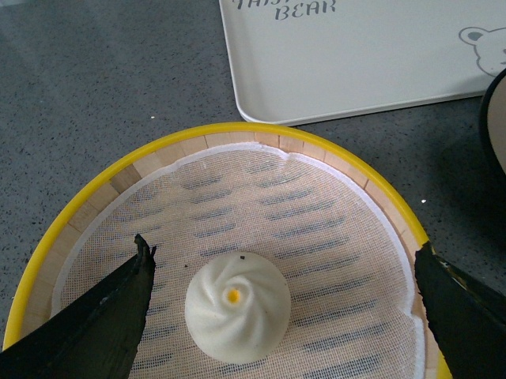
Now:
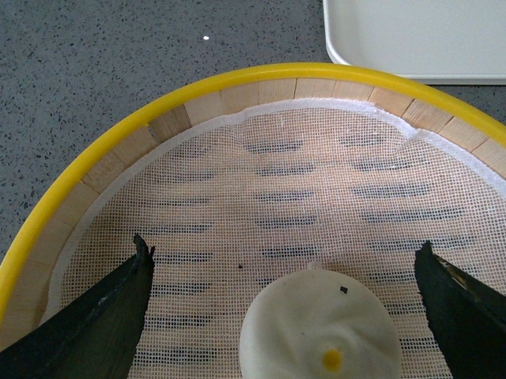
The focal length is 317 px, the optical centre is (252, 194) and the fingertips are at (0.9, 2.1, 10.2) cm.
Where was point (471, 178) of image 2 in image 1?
[329, 177]
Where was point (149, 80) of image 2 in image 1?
[113, 154]
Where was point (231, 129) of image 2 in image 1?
[170, 175]
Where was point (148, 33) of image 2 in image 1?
[109, 121]
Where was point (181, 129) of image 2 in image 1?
[134, 181]
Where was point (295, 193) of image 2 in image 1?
[219, 210]
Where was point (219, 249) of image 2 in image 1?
[170, 257]
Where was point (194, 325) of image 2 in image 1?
[157, 311]
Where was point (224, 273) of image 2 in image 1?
[175, 272]
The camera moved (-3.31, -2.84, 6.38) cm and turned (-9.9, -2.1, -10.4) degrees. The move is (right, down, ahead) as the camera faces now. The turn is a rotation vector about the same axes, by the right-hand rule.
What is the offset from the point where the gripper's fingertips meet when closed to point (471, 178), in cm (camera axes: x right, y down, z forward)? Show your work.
Same point in image 1: (329, 177)
Lens distortion: small
Corrected for the turn = (329, 177) rotated by (9.9, 2.1, 10.4) degrees = (350, 137)
Parallax in x = 350 - 471 = -121 px
Pixels from centre = 350 - 252 = 98 px
Depth = (focal length * move right - pixels from centre * move ahead) / parallax = (317 * (-3.31) - 98 * 6.38) / (-121) = (-1049.27 - 625.24) / (-121) = -1674.51 / (-121) = 13.8 cm
Right of the camera = (x - centre x) * depth / focal length = (471 - 252) * 13.8 / 317 = 9.5 cm
Down from the camera = (y - centre y) * depth / focal length = (178 - 194) * 13.8 / 317 = -0.7 cm
Offset = (right, down, depth) - fingertips = (9.5, -0.7, 13.8) - (0.9, 2.1, 10.2) = (8.6, -2.8, 3.6) cm
Is that point where the fingertips would close? no
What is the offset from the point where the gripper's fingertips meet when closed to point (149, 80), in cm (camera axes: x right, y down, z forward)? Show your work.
Same point in image 1: (113, 154)
Lens distortion: small, but there's too little parallax to triangulate reliably
Depth by eye ≈ 21.0 cm
Right of the camera = (x - centre x) * depth / focal length = (149 - 252) * 21.0 / 317 = -6.8 cm
Down from the camera = (y - centre y) * depth / focal length = (80 - 194) * 21.0 / 317 = -7.6 cm
Offset = (right, down, depth) - fingertips = (-6.8, -7.6, 21.0) - (0.9, 2.1, 10.2) = (-7.7, -9.7, 10.8) cm
Is that point where the fingertips would close? no
